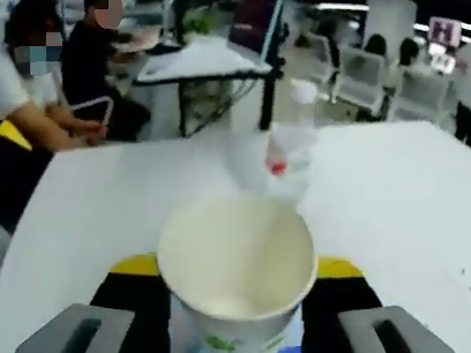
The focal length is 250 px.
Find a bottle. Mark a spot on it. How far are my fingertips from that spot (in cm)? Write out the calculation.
Where the fingertips would meet: pixel (253, 246), depth: about 12.8 cm
Bottle: pixel (292, 137), depth: about 27.2 cm
Forward = object depth - fingertip depth = 27.2 - 12.8 = 14.4 cm
Right of the fingertips: about 5.6 cm
Down from the fingertips: about -6.6 cm
Straight-line distance = sqrt(forward^2 + right^2 + down^2) = sqrt(14.4^2 + 5.6^2 + (-6.6)^2) = 16.8 cm
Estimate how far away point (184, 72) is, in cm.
46.4
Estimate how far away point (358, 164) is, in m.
0.449
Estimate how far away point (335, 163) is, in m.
0.451
